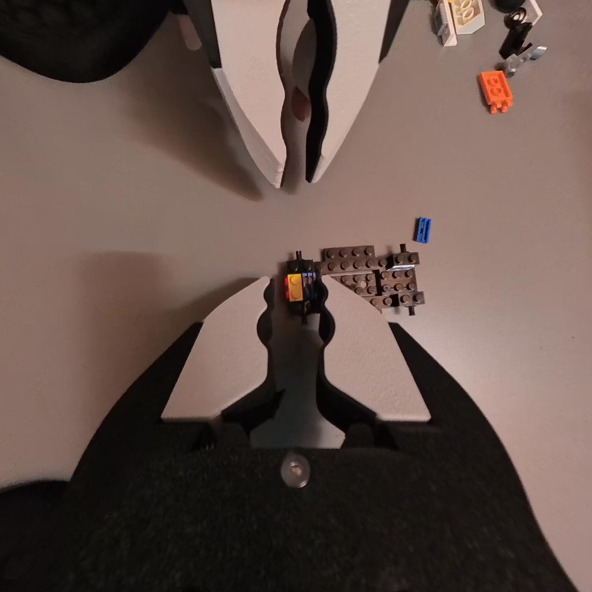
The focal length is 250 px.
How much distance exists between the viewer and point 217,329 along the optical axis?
0.299 ft

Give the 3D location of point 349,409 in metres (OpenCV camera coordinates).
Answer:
(0.014, 0.031, 0.067)

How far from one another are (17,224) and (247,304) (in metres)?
0.163

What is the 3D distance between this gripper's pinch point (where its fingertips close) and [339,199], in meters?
0.065

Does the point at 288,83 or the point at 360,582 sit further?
the point at 288,83

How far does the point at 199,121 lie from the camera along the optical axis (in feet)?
0.540

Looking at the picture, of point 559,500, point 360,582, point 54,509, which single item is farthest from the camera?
point 559,500

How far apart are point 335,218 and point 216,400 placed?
13.2 centimetres

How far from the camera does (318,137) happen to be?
11.9cm

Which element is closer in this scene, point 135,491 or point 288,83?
point 135,491

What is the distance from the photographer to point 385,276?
0.154 m

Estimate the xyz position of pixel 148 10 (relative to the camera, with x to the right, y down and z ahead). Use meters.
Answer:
(-0.096, -0.185, 0.161)

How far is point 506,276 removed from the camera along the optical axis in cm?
16.3

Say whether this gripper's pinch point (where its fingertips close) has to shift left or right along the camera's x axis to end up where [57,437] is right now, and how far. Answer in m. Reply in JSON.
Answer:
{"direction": "left", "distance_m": 0.133}

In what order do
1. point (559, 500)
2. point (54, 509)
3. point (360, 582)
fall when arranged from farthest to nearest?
point (559, 500) → point (54, 509) → point (360, 582)

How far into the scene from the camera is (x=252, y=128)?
0.351 ft

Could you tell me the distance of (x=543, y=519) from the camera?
0.480ft

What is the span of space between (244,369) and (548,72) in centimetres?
29.2

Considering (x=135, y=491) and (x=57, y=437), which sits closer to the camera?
(x=135, y=491)

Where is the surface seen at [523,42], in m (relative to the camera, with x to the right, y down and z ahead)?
(0.161, -0.180, 0.176)

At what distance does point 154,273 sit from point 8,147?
4.86 inches

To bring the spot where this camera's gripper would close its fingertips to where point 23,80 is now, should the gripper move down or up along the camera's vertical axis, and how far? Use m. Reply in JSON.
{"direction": "up", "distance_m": 0.132}

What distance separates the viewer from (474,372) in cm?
15.4

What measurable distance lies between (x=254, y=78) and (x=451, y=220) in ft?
0.467

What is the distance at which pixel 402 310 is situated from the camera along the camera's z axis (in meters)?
0.157

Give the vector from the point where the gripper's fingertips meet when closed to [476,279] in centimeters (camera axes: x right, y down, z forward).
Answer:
(11.7, -0.3, 1.7)

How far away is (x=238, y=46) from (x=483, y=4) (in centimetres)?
22.8
